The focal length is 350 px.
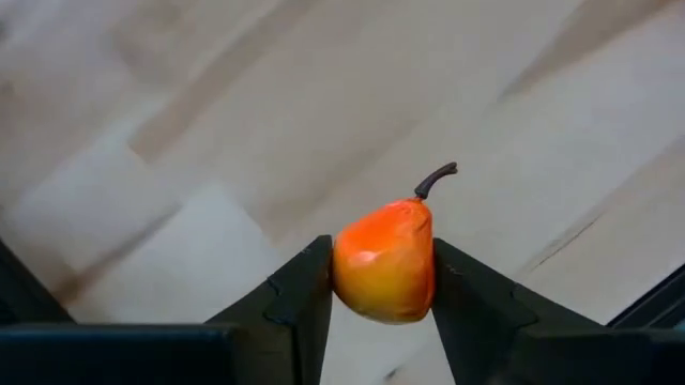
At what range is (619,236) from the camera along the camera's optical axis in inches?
6.66

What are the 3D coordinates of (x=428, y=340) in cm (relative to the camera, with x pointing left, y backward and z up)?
(-4.2, -17.4, -7.3)

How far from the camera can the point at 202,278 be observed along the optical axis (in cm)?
17.3

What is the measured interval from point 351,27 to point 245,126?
6.9 centimetres

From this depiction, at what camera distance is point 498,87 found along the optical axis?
0.165 meters

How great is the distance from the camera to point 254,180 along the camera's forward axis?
0.169 m

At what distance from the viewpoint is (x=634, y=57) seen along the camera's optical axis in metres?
0.163

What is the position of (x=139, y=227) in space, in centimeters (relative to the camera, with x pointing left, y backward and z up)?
(10.2, -17.2, -1.6)

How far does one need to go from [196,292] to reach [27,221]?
0.092 meters

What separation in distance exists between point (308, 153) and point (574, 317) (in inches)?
5.08

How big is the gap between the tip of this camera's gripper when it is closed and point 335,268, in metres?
0.025

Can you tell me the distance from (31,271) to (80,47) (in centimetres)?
11.5

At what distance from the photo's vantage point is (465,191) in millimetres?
168

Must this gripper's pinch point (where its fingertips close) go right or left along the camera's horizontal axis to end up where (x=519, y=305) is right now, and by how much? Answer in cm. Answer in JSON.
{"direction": "right", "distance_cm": 2.2}

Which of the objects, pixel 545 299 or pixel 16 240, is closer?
pixel 545 299

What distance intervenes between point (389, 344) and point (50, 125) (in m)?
0.200

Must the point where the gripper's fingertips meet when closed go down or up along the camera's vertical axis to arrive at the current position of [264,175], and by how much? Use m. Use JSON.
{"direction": "up", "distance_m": 0.029}

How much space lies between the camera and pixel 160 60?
166mm

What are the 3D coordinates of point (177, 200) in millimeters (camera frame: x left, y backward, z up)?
(83, -170, -3)

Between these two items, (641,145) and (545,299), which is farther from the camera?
(641,145)

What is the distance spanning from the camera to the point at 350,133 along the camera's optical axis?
16.7cm

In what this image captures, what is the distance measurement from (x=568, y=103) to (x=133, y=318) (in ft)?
0.790

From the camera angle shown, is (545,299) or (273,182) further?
(273,182)

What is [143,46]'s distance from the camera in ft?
0.542

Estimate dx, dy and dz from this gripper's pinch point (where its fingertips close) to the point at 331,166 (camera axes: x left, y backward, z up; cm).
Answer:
(1.7, -5.9, 3.3)
